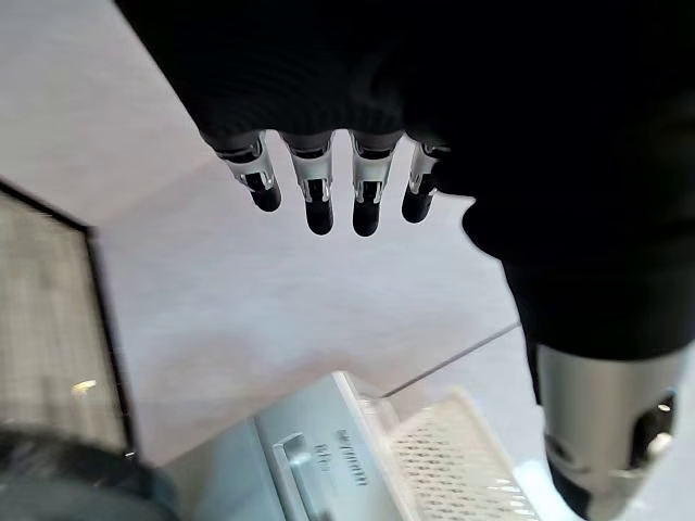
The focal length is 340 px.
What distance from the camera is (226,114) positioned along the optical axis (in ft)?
0.254

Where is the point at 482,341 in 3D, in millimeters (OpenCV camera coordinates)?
(333, 160, 890)

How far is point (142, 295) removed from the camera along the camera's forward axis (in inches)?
39.80

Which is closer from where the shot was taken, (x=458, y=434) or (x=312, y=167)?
(x=312, y=167)

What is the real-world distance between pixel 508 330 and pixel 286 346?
592 mm

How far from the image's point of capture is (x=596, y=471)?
0.091 meters

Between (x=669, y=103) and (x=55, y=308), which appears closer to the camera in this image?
(x=669, y=103)

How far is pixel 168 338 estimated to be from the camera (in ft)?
3.148

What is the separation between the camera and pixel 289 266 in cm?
101.0

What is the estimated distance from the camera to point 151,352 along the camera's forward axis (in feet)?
3.114

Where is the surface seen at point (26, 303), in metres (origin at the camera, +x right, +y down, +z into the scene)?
(-0.831, 0.059, 0.858)

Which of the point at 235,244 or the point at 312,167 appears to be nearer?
the point at 312,167

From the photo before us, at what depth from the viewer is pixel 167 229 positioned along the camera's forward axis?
1086 millimetres

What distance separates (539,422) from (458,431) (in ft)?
1.505

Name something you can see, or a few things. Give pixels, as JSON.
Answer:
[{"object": "white mesh basket", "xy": [452, 461]}]

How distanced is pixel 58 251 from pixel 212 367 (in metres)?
0.622

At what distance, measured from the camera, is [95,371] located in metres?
0.924

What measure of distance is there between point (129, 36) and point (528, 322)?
114.9 cm
